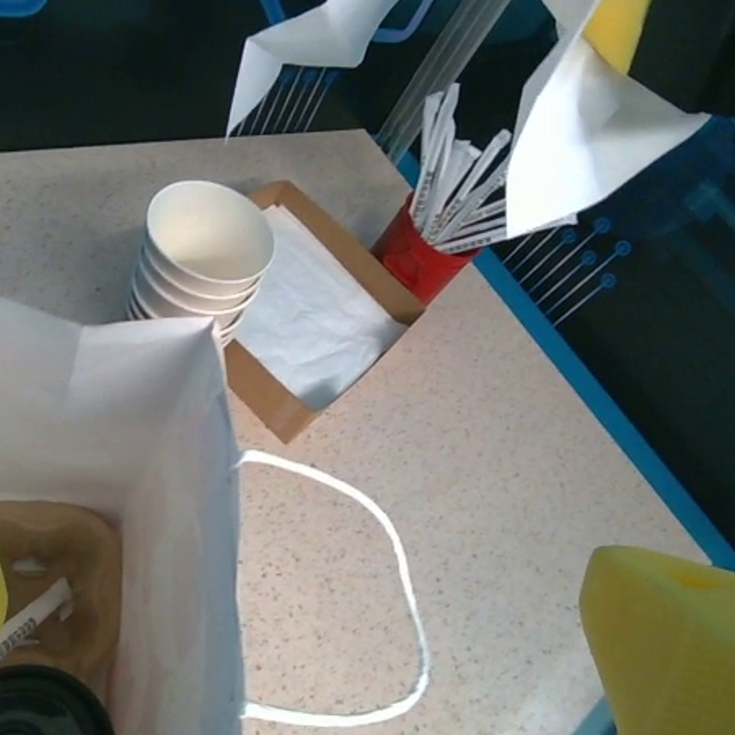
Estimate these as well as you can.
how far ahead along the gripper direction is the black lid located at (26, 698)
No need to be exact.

0.11 metres

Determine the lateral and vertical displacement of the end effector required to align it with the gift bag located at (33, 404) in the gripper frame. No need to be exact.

left by 0.12 metres; down by 0.08 metres

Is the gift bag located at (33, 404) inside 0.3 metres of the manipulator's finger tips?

yes

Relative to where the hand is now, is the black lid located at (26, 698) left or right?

left

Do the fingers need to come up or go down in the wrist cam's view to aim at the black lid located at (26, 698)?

down

